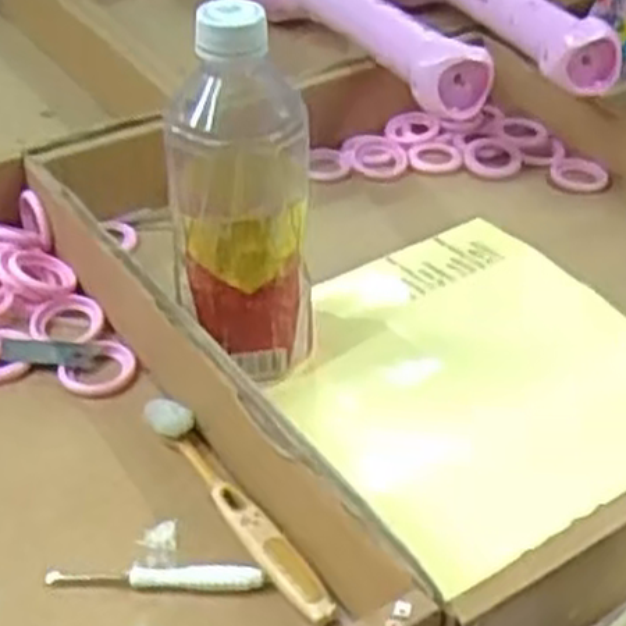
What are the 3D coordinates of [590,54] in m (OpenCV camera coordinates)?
(0.172, -0.159, 0.660)

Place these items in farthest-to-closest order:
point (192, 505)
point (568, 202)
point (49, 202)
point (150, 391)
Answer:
point (568, 202), point (49, 202), point (150, 391), point (192, 505)

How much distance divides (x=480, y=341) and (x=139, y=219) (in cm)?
22.3

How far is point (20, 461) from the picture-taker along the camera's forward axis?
497 millimetres

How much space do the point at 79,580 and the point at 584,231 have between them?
0.367 m

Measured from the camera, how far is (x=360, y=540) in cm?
40.9

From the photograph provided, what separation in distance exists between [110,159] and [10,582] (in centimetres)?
27.3

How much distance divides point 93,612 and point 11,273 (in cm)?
20.6

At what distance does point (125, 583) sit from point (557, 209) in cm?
36.8

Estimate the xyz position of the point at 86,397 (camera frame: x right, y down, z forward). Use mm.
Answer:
(-108, 40, 528)

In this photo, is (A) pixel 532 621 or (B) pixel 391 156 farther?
(B) pixel 391 156

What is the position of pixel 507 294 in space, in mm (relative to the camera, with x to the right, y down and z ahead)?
(105, -11, 589)

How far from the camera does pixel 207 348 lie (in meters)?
0.484

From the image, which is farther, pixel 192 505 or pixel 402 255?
pixel 402 255

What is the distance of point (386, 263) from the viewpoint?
0.612 meters

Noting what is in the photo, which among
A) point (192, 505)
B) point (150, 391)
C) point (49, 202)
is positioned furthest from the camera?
point (49, 202)

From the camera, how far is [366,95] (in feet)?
2.407

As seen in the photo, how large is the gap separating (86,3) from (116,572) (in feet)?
1.504

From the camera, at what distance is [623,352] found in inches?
21.92

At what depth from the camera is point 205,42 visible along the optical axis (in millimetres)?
446

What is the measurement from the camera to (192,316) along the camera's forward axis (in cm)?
50.9

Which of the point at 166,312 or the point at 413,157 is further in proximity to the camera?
the point at 413,157

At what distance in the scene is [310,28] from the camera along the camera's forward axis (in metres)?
0.836
